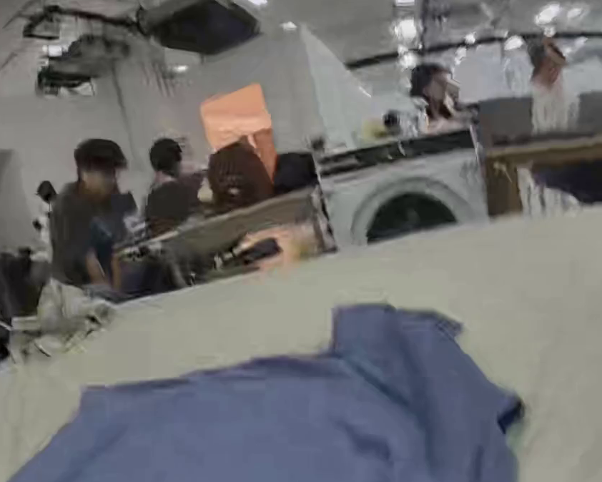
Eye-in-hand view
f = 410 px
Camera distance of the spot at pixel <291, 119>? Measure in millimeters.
6328
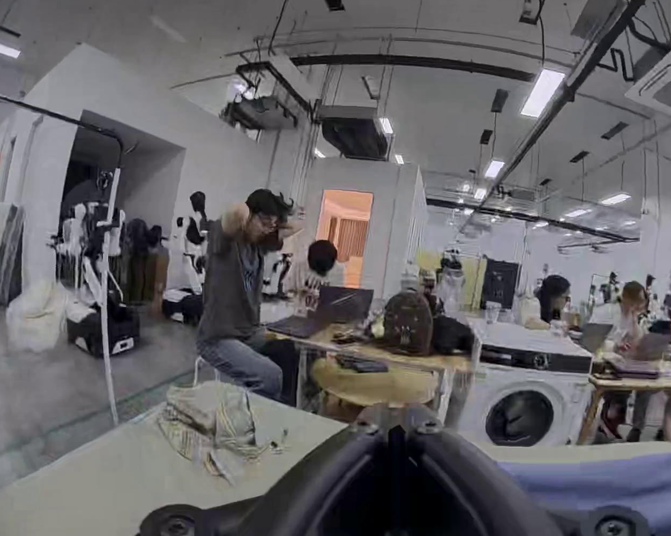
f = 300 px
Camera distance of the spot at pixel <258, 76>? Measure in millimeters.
4611
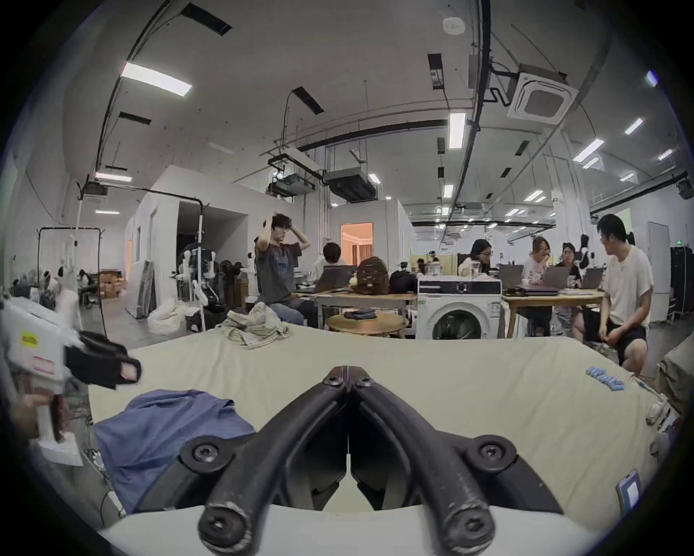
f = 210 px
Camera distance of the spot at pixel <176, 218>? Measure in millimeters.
3022
